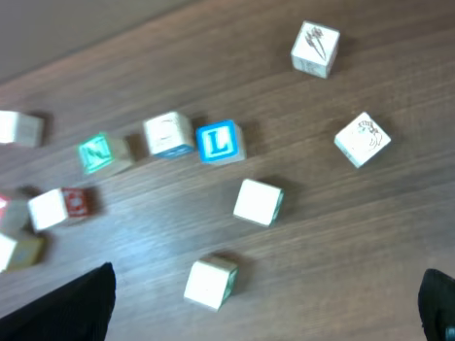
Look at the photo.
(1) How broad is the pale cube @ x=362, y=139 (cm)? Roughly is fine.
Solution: 3 cm
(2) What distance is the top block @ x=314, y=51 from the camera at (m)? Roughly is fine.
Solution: 0.26 m
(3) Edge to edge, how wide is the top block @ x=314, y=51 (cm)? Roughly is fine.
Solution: 3 cm
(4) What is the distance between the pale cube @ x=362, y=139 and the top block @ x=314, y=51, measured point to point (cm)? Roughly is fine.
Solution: 8 cm
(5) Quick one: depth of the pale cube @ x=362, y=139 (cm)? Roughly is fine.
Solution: 24 cm
